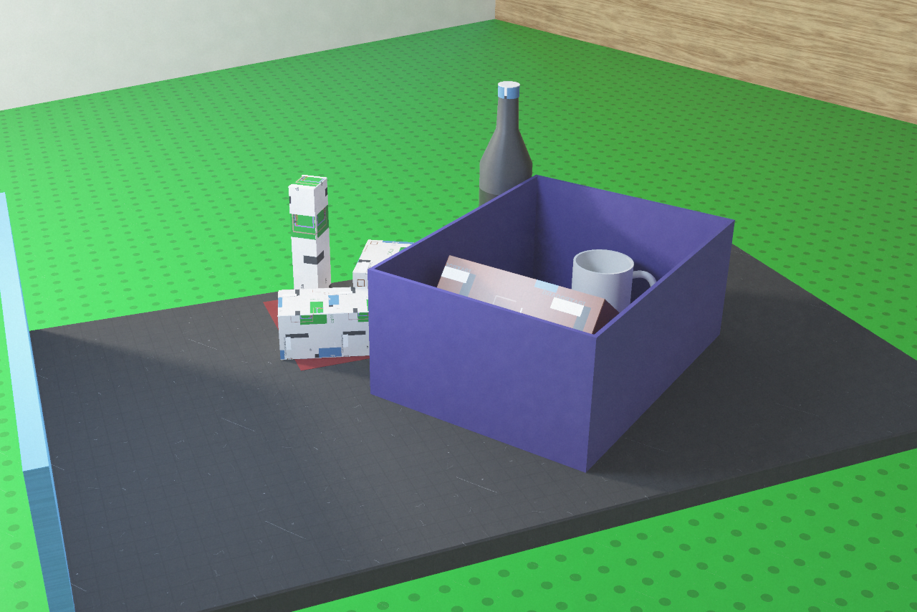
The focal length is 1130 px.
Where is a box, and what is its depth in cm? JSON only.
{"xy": [310, 232], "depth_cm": 150.0}
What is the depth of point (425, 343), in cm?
131.5
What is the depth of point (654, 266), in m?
1.566
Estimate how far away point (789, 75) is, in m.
5.038
